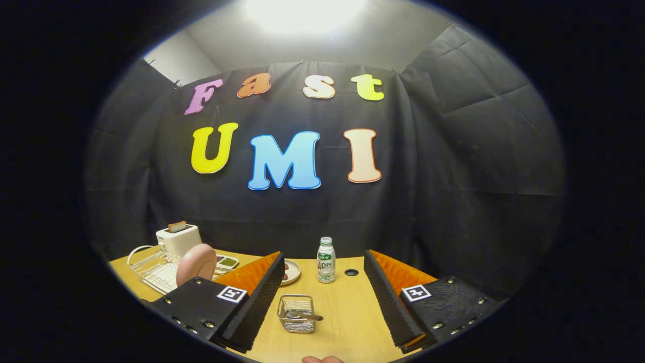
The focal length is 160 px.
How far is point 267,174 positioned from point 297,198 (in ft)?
0.63

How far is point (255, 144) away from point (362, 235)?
2.347 feet

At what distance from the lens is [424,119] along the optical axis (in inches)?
26.93

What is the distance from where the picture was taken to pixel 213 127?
70.5 centimetres

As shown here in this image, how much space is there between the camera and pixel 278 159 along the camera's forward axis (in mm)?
728

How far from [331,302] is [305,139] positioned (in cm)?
75.3

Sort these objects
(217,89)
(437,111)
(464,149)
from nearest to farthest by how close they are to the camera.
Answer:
(464,149) < (437,111) < (217,89)

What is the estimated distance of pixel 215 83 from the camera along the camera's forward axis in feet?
2.31

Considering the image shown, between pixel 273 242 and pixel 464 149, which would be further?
pixel 273 242

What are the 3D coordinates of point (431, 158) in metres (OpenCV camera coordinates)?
(0.499, -0.165, 0.666)

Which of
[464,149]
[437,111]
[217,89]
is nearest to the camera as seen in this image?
[464,149]

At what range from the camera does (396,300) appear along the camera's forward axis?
0.06 metres

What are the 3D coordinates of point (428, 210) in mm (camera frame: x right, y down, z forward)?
(484, 123, 682)

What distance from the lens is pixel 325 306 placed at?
0.35m

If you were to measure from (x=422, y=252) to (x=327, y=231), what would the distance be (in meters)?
0.50

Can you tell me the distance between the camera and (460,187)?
0.50 m

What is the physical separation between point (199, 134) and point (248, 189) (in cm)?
51.2

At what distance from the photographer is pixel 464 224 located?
0.46 m

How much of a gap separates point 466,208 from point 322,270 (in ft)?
1.96

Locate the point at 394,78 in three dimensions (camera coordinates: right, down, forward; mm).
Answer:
(451, -840, 794)

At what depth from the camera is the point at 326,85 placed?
765 mm
